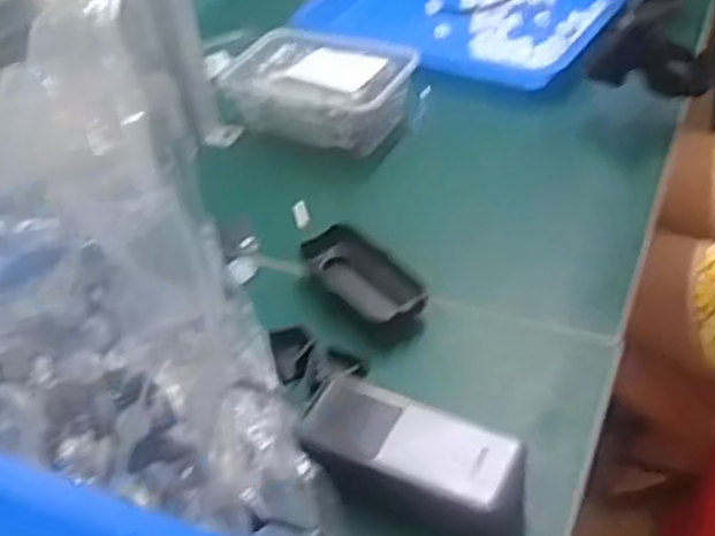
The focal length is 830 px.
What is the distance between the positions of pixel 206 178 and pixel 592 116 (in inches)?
14.57

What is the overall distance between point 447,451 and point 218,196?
1.295 feet

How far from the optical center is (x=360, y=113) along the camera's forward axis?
2.431 ft

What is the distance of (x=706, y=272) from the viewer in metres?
0.86

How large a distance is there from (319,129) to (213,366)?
1.000ft

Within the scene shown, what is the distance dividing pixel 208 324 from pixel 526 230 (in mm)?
324

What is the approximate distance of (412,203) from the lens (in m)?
0.77

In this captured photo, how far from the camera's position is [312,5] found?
94.8cm

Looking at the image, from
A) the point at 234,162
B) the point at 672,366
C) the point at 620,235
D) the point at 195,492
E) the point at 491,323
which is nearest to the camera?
the point at 195,492

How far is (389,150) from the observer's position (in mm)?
790

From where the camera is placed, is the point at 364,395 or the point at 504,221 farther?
the point at 504,221

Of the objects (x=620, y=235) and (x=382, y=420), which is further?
(x=620, y=235)

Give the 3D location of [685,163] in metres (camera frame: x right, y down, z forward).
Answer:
(0.412, -0.131, 1.040)

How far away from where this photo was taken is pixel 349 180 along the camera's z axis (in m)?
0.78

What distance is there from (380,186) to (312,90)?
10.8 cm

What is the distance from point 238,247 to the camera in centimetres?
69.1

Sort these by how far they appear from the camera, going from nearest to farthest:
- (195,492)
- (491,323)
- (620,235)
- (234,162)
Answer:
1. (195,492)
2. (491,323)
3. (620,235)
4. (234,162)

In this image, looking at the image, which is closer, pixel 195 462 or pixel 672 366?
pixel 195 462

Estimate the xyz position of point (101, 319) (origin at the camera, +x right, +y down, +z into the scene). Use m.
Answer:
(-0.170, 0.034, 0.551)

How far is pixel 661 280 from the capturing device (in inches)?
42.37

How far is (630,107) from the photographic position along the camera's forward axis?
0.77m

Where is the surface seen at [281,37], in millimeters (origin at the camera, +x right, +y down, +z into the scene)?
(-77, -234, 840)

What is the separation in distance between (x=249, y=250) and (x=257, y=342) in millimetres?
147
